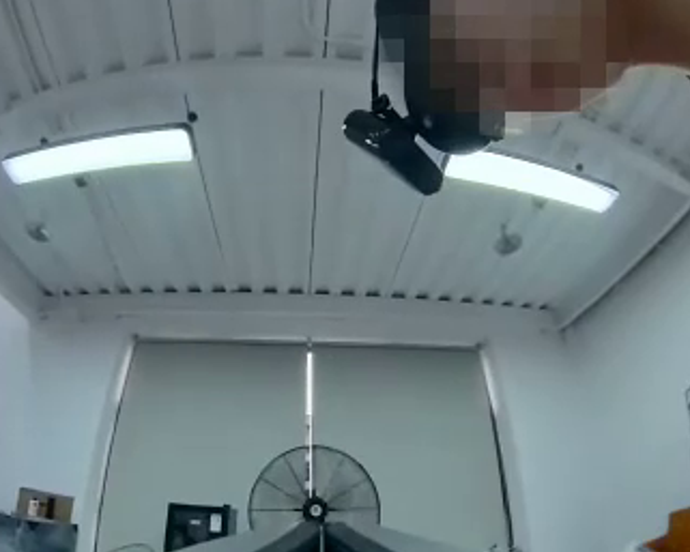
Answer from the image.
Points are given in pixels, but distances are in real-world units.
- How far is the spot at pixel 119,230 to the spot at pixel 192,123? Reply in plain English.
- roughly 113 centimeters
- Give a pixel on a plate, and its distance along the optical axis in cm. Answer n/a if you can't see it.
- n/a
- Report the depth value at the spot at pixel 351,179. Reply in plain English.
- Looks like 213 centimeters.
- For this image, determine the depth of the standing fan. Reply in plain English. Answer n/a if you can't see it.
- Looks like 155 centimeters.
